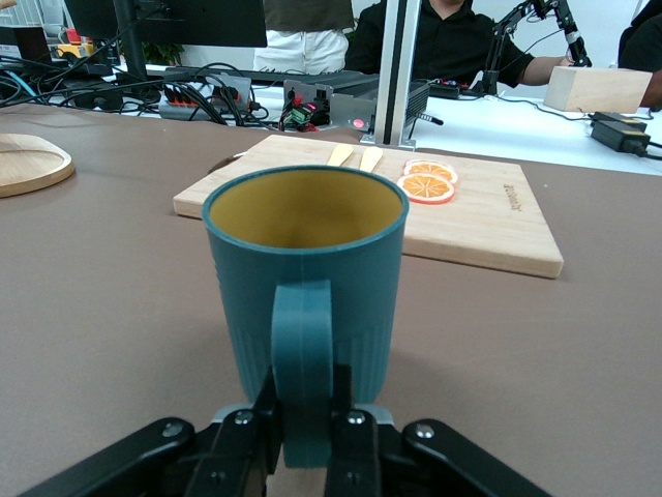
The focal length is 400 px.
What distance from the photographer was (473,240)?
31.9 cm

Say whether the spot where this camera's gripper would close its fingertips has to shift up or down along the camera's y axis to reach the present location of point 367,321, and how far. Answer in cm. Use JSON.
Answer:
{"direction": "up", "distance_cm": 3.6}

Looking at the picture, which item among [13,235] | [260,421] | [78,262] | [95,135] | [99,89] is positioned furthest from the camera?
[99,89]

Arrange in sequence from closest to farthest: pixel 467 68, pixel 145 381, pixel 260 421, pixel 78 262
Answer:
pixel 260 421
pixel 145 381
pixel 78 262
pixel 467 68

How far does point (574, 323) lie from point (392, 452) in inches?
8.16

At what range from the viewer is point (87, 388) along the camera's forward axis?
0.20 m

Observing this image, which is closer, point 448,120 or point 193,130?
point 193,130

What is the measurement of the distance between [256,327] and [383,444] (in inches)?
2.56

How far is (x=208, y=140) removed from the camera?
0.58 m

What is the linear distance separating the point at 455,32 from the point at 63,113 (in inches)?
48.93

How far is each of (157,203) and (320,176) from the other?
0.26 metres

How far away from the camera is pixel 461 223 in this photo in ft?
1.13

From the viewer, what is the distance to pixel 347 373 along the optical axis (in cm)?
15.2

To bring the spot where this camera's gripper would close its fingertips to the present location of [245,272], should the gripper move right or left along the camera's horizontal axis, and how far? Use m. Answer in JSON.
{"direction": "left", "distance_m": 0.021}

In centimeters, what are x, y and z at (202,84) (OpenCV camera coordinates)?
(-24.0, -30.6, 72.5)

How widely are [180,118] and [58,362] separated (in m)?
0.60

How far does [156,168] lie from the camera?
18.56 inches

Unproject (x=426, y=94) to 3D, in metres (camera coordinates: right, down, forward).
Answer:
(0.194, -0.331, 0.837)

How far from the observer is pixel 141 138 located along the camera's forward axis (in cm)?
57.4

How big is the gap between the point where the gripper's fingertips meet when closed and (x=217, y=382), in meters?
0.07

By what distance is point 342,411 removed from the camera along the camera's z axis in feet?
0.41

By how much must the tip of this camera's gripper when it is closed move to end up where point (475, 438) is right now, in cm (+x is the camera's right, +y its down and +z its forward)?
(7.6, 2.4, 2.1)

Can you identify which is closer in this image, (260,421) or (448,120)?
(260,421)

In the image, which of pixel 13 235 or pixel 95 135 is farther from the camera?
pixel 95 135

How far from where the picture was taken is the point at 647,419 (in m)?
0.20

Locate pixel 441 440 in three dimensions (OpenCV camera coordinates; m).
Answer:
(0.029, 0.050, 0.106)
